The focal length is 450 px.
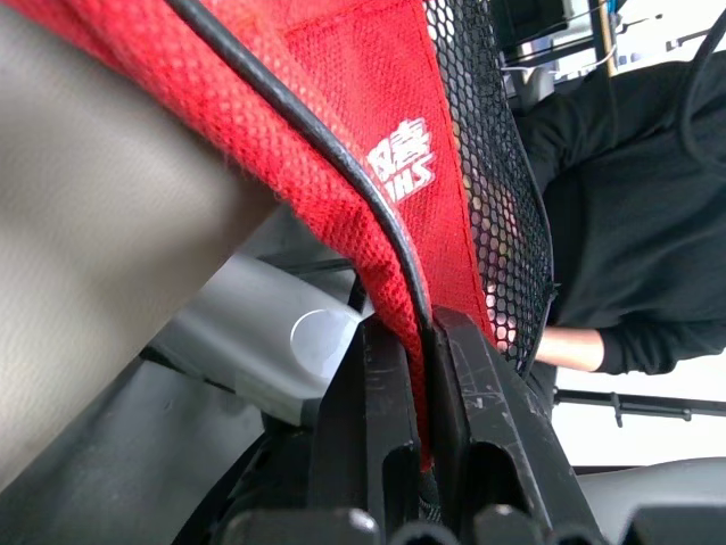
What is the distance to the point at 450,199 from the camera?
5.63 inches

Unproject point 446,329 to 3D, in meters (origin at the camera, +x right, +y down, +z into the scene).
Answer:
(0.015, 0.010, 0.078)

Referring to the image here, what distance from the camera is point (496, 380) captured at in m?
0.07

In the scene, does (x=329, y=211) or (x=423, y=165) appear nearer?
(x=329, y=211)

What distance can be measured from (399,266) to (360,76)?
2.50 inches

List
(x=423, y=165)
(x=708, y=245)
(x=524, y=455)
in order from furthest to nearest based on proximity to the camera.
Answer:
(x=708, y=245) > (x=423, y=165) > (x=524, y=455)

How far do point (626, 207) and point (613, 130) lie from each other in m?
0.12

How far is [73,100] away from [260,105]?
31 millimetres

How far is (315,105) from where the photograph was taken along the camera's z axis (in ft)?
0.20

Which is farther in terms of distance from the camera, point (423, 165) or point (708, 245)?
point (708, 245)

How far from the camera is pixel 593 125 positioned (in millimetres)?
692

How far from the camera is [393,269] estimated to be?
7.1cm

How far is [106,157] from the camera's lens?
7.0cm

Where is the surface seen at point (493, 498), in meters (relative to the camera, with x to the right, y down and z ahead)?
(0.018, 0.032, 0.063)

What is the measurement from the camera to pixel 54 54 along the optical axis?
0.06 m

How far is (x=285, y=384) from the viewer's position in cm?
35.1

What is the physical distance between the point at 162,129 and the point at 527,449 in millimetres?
76

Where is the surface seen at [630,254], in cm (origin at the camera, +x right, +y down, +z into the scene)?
(43.7, -3.0, 72.4)

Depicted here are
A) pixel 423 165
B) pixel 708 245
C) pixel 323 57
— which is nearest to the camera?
pixel 323 57

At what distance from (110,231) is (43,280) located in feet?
0.04

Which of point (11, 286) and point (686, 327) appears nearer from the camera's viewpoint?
point (11, 286)

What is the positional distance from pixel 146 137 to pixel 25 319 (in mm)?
34

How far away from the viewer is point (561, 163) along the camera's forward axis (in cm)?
72.4
